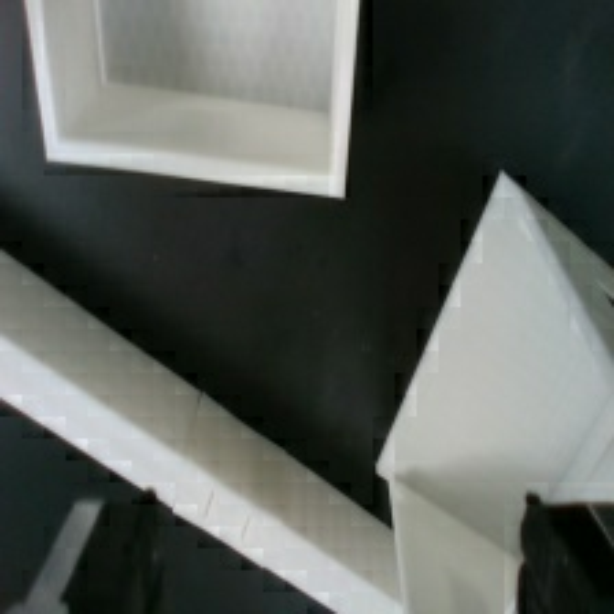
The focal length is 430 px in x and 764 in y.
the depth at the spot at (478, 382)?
22.9 centimetres

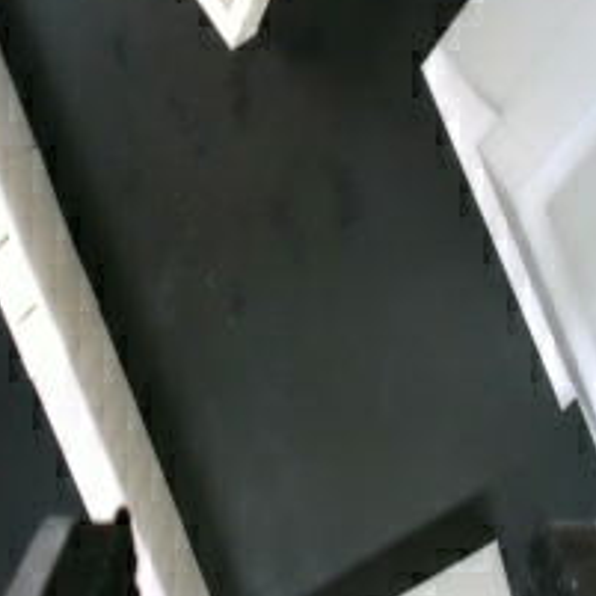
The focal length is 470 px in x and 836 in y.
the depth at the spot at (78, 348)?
21.7 centimetres

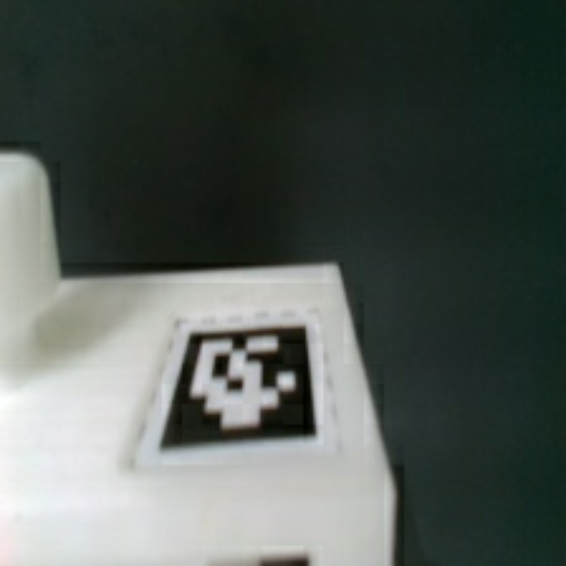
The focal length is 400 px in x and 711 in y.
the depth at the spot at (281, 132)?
12.6 centimetres

